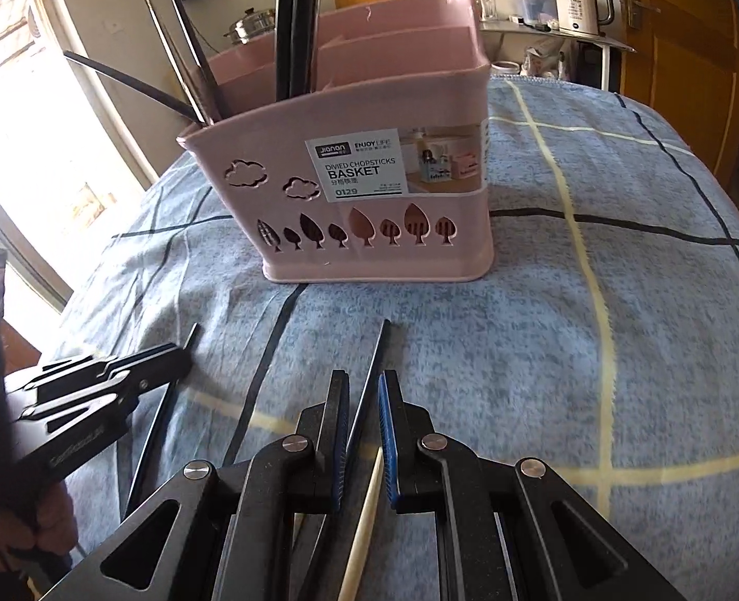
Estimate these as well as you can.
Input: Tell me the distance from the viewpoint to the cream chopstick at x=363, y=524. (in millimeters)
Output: 105 mm
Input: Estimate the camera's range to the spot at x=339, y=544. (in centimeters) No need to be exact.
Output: 10 cm
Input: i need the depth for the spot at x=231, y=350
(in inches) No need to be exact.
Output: 7 in
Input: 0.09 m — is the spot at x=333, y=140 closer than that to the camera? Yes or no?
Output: no
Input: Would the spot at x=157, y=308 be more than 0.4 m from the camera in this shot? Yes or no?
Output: no
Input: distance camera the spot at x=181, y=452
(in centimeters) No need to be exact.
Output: 14 cm
